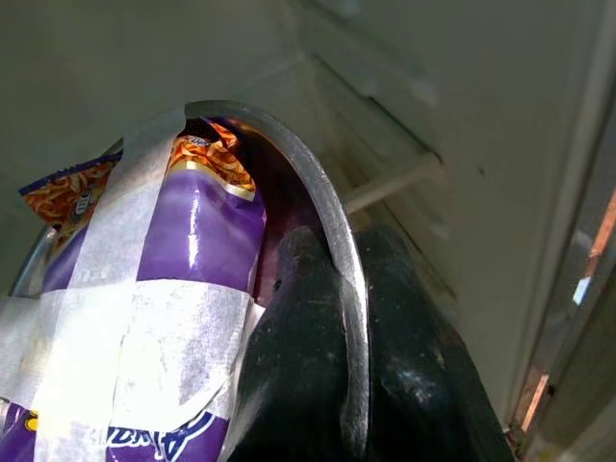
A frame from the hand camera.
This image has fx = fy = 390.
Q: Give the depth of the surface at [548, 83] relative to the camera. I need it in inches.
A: It's roughly 4.9 inches from the lens.
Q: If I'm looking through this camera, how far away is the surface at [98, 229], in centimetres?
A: 11.8 centimetres, roughly.
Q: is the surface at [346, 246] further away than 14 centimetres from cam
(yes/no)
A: no
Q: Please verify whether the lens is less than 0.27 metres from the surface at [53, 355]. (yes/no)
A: yes
